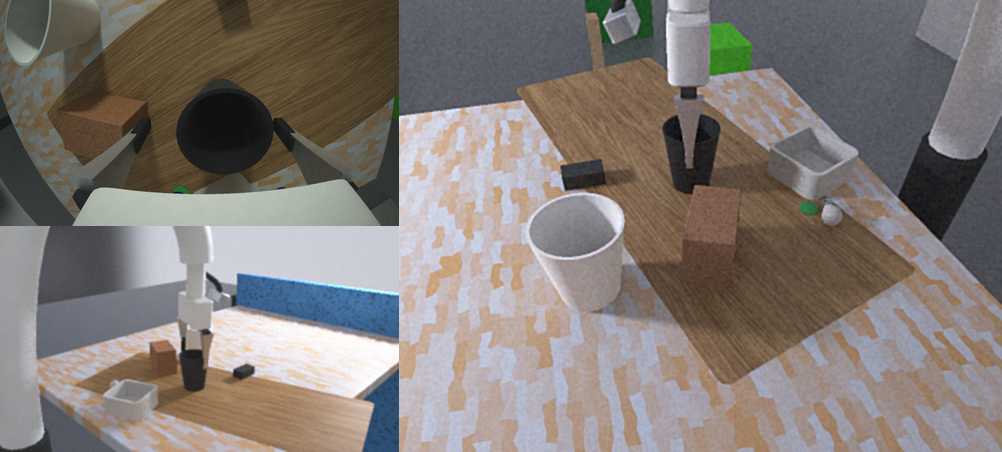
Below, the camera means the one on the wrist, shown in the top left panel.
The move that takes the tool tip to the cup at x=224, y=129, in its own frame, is 0.016m right, 0.027m down and 0.043m forward.
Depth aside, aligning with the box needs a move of 0.106m left and 0.004m down.
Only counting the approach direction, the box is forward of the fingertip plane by 0.009m.
